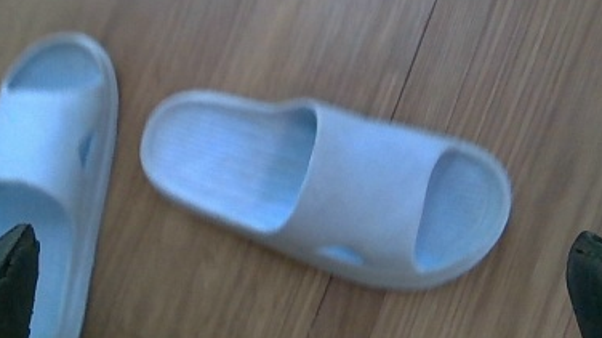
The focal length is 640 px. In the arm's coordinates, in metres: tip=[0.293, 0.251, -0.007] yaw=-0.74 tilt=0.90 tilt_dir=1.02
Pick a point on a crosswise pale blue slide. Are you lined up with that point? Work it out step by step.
Crosswise pale blue slide: at (322, 191)
Spot straight below the gripper: (379, 321)
Gap right in the picture ~ -0.029 m
Gap up in the picture ~ 0.075 m
Picture right, in the arm's axes = (cos(yaw), sin(yaw)) = (cos(-0.74), sin(-0.74)) = (0.738, -0.674)
Picture up, in the arm's axes = (-sin(yaw), cos(yaw)) = (0.674, 0.738)
Move = gap right * picture right + gap up * picture up = -0.029 * (0.738, -0.674) + 0.075 * (0.674, 0.738) = (0.029, 0.075) m
Target = tip + move = (0.293, 0.251) + (0.029, 0.075) = (0.322, 0.326) m
Length of the move = sqrt(0.029**2 + 0.075**2) = 0.080 m
Lined up (within 0.02 m)? 0.080 >= 0.02, so no
